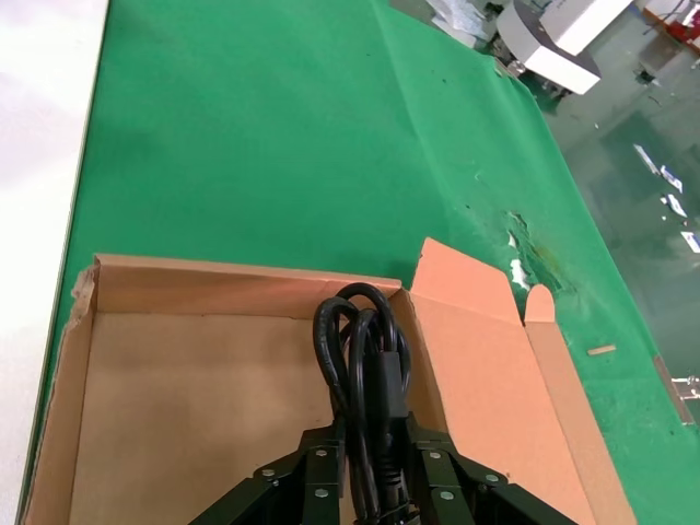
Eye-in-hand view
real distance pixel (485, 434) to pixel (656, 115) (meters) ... 4.594
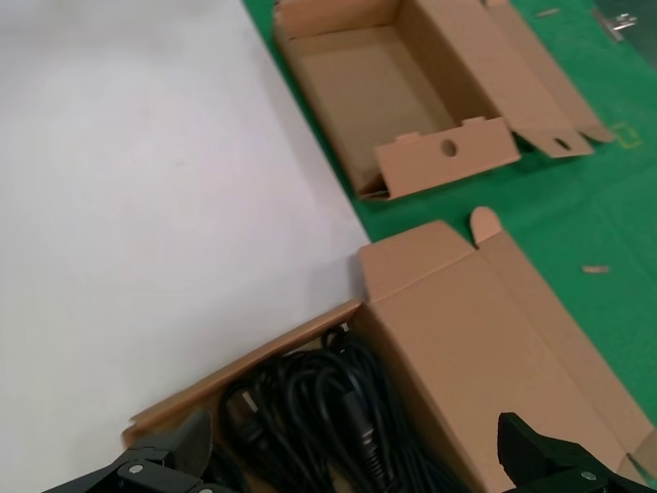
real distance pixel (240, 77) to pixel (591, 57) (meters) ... 0.541
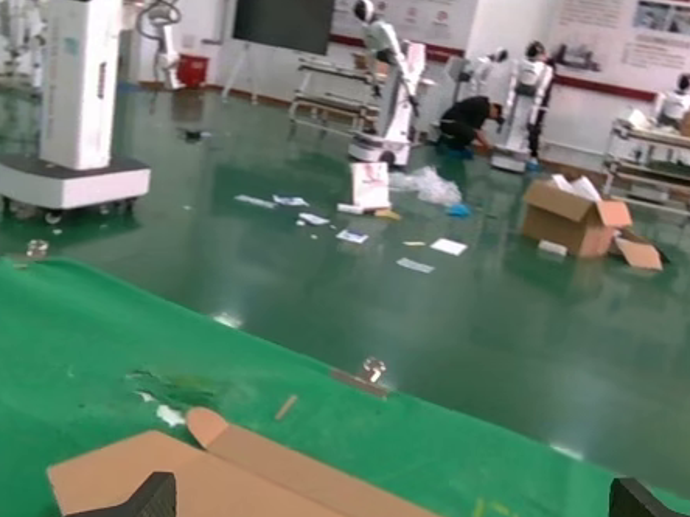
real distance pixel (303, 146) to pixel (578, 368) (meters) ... 3.636
